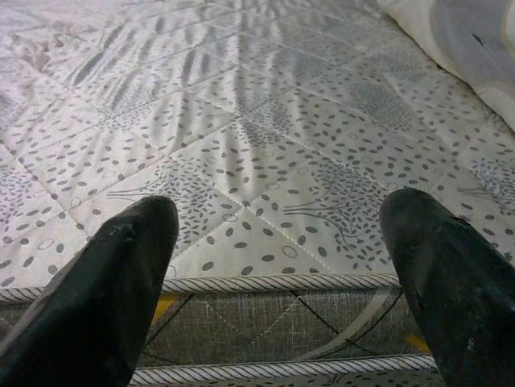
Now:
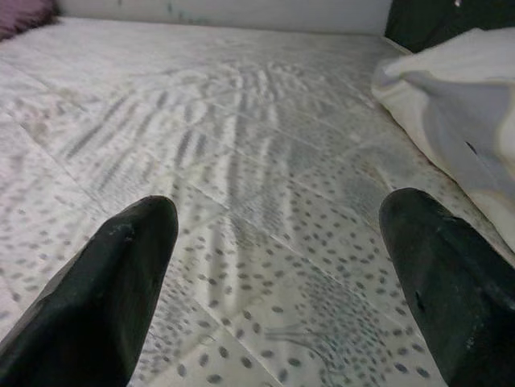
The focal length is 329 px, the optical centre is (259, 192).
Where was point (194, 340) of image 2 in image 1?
[219, 218]
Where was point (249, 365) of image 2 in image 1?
[271, 234]
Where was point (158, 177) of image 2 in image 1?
[167, 94]
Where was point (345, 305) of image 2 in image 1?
[356, 185]
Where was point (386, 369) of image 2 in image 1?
hidden
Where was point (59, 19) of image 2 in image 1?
out of view
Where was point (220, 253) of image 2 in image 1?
[235, 151]
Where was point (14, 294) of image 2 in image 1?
[52, 195]
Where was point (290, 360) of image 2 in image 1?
[308, 228]
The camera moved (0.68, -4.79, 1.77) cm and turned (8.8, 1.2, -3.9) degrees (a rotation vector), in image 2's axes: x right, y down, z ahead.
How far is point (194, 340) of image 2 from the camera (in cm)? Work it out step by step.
Same point in image 1: (219, 218)
Lens distortion: small
Without the rotation = (219, 218) rotated by (-8.8, -1.2, 3.9) degrees = (207, 267)
Disparity in y = 267 - 340 = -73 px
Pixels from centre = 267 - 192 = 75 px
Depth = (focal length * move down - pixels from centre * move ahead) / disparity = (329 * (-4.79) - 75 * 1.77) / (-73) = (-1575.91 - 132.75) / (-73) = -1708.66 / (-73) = 23.4 cm
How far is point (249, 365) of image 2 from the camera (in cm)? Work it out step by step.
Same point in image 1: (271, 234)
Lens distortion: small
Without the rotation = (271, 234) rotated by (-8.8, -1.2, 3.9) degrees = (260, 287)
Disparity in y = 287 - 365 = -78 px
Pixels from centre = 287 - 192 = 95 px
Depth = (focal length * move down - pixels from centre * move ahead) / disparity = (329 * (-4.79) - 95 * 1.77) / (-78) = (-1575.91 - 168.15) / (-78) = -1744.06 / (-78) = 22.4 cm
